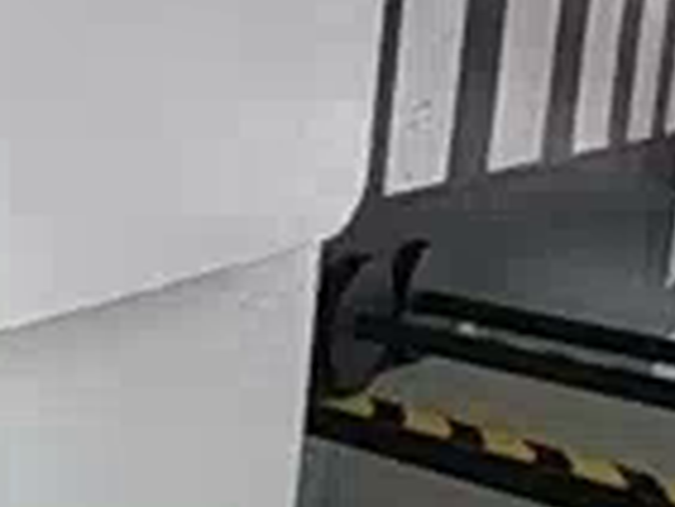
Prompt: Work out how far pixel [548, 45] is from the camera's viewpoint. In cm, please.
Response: 342 centimeters

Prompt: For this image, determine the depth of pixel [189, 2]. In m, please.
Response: 0.40 meters

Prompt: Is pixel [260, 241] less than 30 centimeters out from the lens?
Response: No

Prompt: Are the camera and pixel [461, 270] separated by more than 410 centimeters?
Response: No

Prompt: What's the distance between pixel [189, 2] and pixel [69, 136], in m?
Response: 0.08 meters

